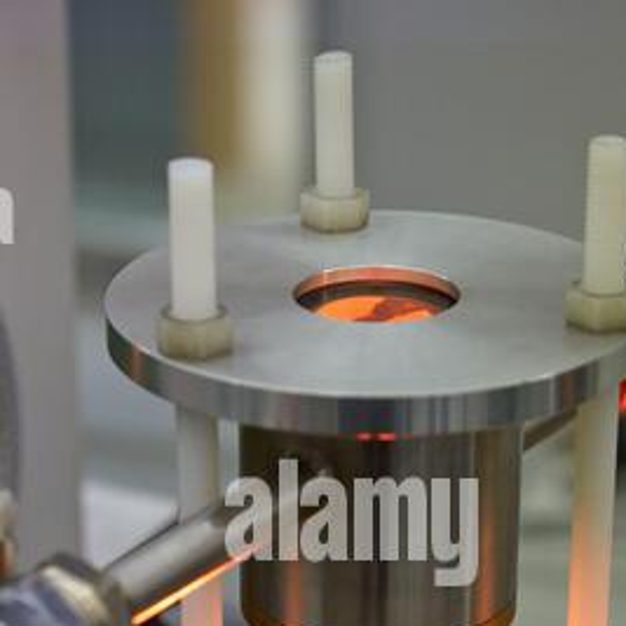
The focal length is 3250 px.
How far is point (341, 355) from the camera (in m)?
0.737
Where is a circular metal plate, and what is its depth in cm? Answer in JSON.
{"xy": [378, 359], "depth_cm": 73.5}
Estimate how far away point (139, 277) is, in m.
0.775
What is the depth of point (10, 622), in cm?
68.0
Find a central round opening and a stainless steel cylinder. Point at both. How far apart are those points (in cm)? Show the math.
Central round opening: at (376, 294), depth: about 79.2 cm
Stainless steel cylinder: at (402, 582), depth: about 77.0 cm
Offset in the image plane: about 7.0 cm
Depth offset = 79.2 - 77.0 = 2.2 cm
Distance = sqrt(offset in the image plane^2 + depth offset^2) = sqrt(7.0^2 + 2.2^2) = 7.3 cm
